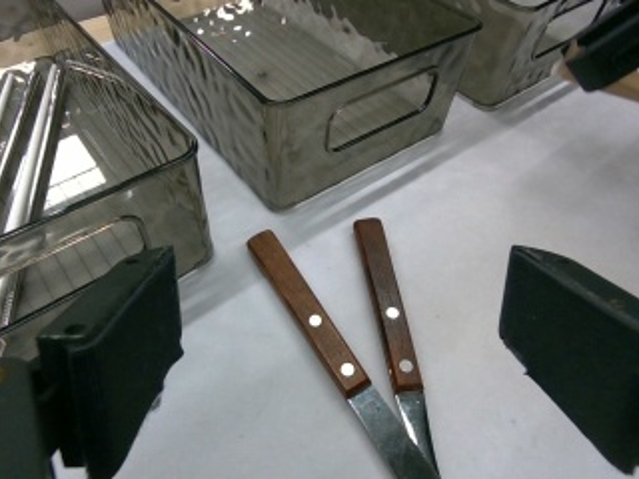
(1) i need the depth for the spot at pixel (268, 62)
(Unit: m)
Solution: 0.354 m from the camera.
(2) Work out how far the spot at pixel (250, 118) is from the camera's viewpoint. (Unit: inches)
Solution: 8.6 in or so.
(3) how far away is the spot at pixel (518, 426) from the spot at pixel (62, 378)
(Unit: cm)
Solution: 18.6 cm or so.
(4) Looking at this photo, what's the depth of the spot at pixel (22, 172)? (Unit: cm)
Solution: I'd say 25.8 cm.
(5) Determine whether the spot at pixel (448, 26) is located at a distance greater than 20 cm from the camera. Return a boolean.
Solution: true
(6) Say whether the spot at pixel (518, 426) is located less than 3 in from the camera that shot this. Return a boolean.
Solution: false
